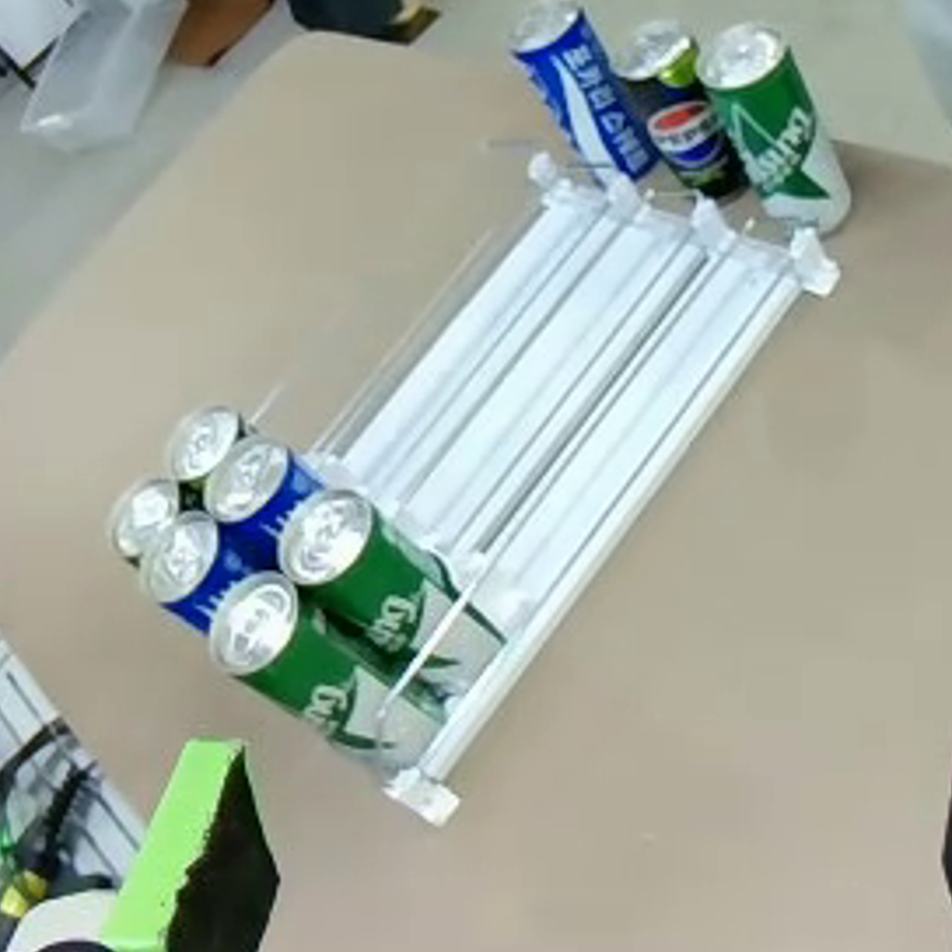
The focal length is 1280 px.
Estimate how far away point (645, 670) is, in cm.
63.2
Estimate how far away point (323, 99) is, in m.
1.10
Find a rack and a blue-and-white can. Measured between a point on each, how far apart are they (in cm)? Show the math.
Rack: pixel (544, 397), depth ≈ 76.1 cm
Blue-and-white can: pixel (558, 47), depth ≈ 77.0 cm
Difference across the image ≈ 21.5 cm
Depth difference = 77.0 - 76.1 = 0.9 cm
Straight-line distance = √(difference across the image² + depth difference²) = √(21.5² + 0.9²) = 21.5 cm
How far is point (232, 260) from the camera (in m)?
1.01
